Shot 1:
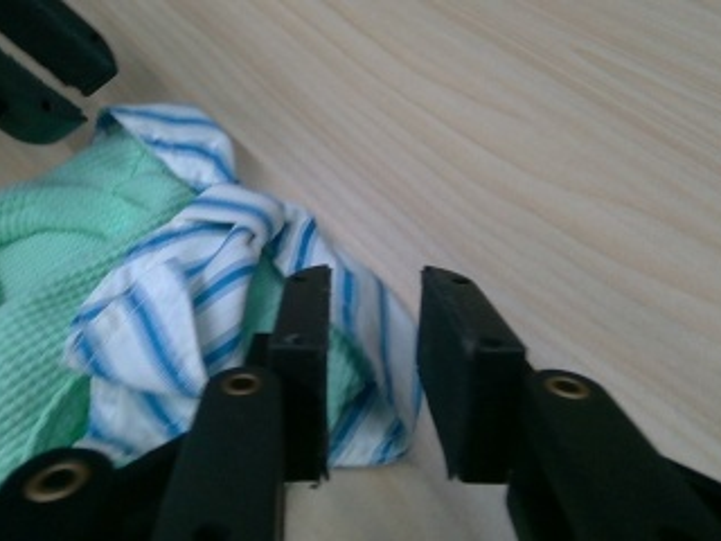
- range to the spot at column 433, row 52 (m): 0.209
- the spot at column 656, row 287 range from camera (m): 0.158
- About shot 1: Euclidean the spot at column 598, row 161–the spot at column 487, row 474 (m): 0.142
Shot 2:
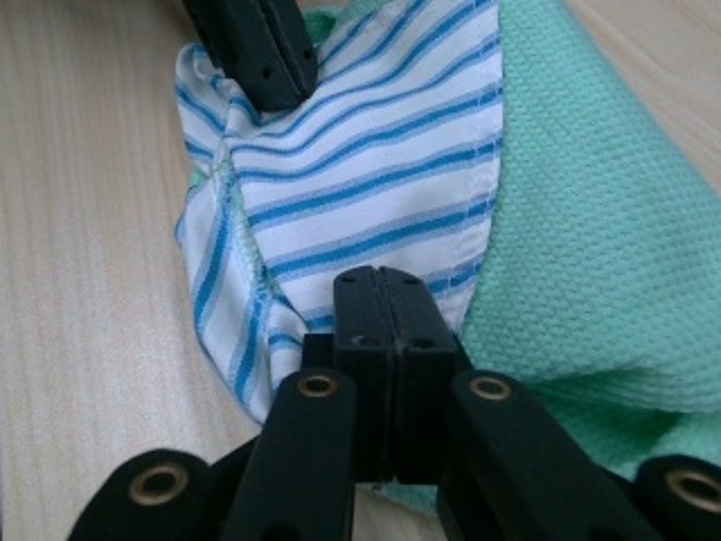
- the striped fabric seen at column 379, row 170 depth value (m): 0.134
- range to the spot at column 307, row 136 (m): 0.147
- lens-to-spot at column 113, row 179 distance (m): 0.157
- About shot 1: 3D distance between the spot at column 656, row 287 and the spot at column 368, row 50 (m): 0.143
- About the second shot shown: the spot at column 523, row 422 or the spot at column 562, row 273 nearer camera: spot at column 523, row 422
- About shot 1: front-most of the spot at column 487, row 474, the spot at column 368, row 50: spot at column 487, row 474
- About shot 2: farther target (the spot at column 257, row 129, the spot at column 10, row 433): spot at column 257, row 129
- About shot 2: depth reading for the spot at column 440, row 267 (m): 0.106
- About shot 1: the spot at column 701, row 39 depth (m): 0.212
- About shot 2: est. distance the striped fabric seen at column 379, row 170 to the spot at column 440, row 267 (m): 0.040
